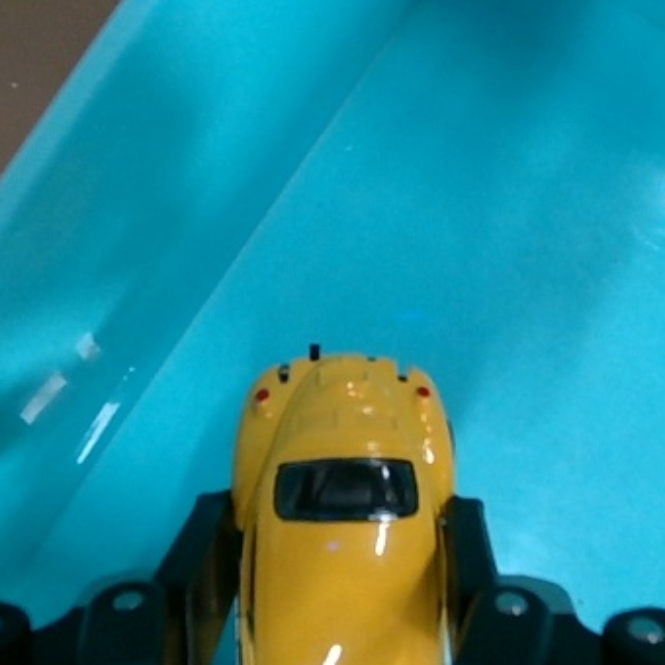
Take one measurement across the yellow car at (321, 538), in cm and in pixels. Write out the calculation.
Physical size ~ 3.7 cm
Opposite edges: (243, 538), (439, 538)
Apparent size = 439 - 243 = 196 px
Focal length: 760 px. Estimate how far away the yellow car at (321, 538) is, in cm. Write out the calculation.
Distance from the camera = focal length * physical size / apparent size = 760 * 3.7 / 196 = 14.3 cm
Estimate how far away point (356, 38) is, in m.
0.184
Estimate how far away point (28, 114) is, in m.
0.203
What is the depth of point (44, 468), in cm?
17.7
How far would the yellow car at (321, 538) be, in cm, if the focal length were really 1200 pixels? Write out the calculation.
Distance from the camera = focal length * physical size / apparent size = 1200 * 3.7 / 196 = 22.7 cm
